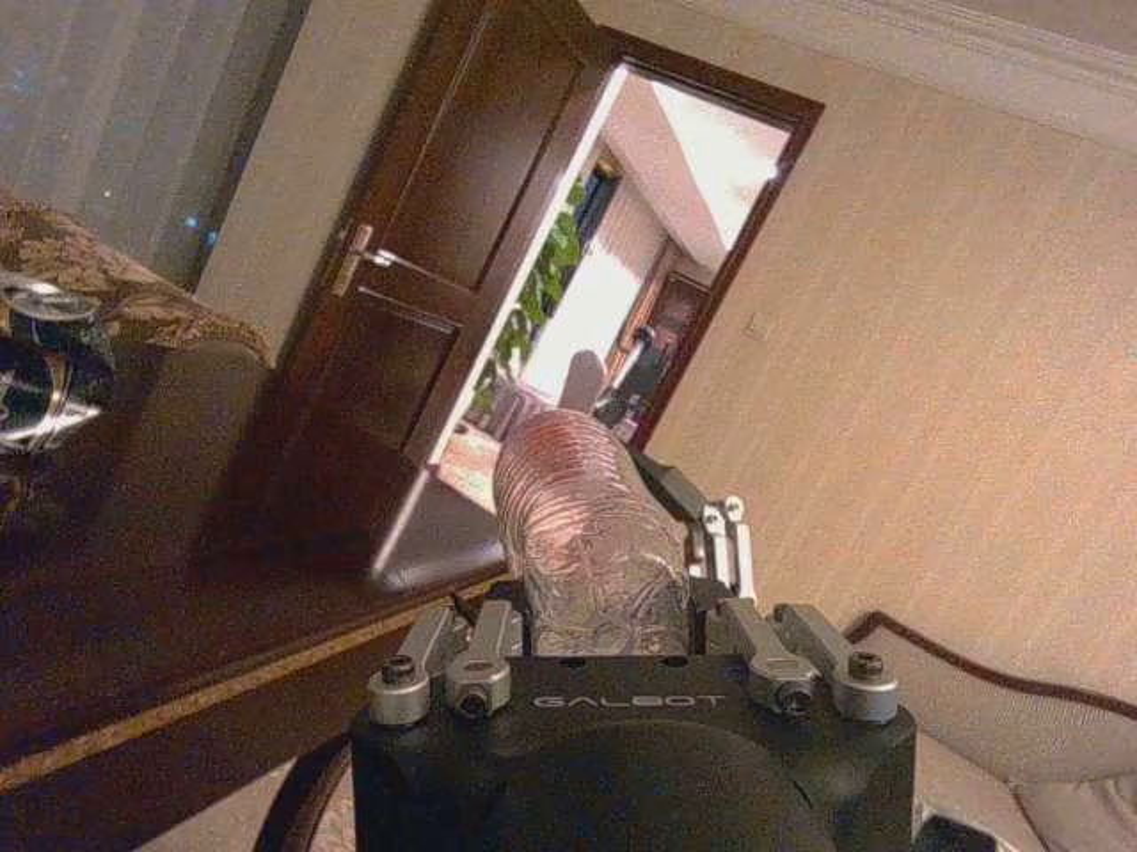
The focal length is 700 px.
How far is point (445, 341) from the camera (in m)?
2.77
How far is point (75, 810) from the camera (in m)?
0.33
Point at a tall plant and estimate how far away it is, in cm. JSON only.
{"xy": [546, 283], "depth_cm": 380.5}
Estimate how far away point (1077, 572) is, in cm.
220.0
